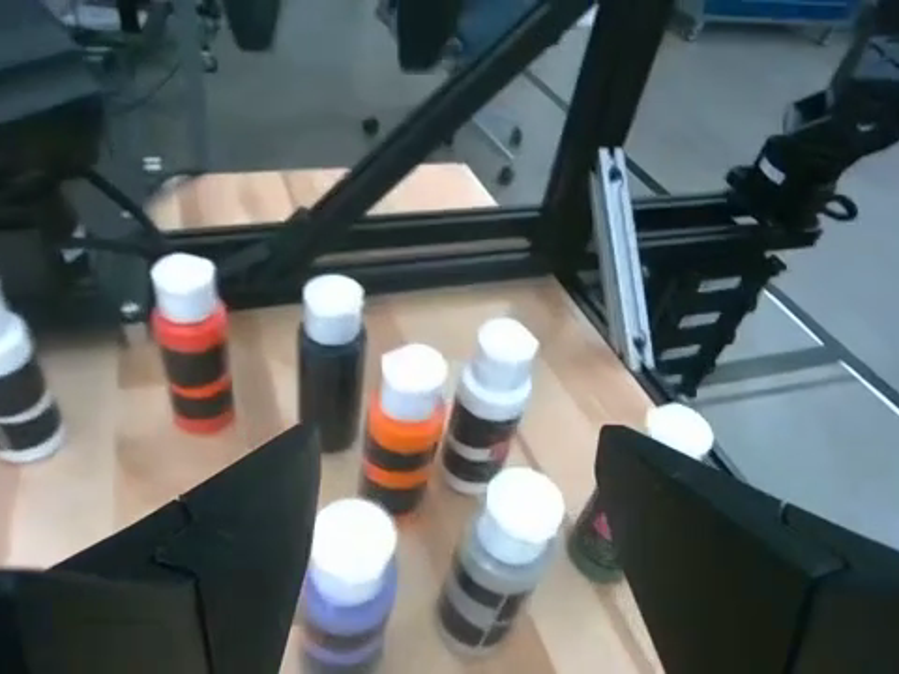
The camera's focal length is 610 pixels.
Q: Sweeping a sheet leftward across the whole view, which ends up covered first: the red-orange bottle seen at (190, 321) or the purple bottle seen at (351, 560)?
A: the purple bottle
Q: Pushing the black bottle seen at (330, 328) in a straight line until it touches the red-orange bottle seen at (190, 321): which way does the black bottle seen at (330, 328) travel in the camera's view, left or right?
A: left
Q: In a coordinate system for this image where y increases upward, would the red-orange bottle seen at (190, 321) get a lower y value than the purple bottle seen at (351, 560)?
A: no
